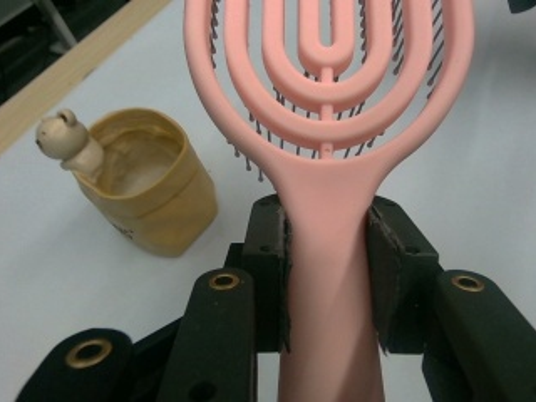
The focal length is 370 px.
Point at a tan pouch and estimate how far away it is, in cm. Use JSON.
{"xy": [151, 191], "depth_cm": 20.3}
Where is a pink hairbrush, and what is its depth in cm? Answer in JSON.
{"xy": [337, 108], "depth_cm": 8.2}
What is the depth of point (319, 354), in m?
0.073
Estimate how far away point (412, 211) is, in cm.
26.6
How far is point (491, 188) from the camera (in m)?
0.271
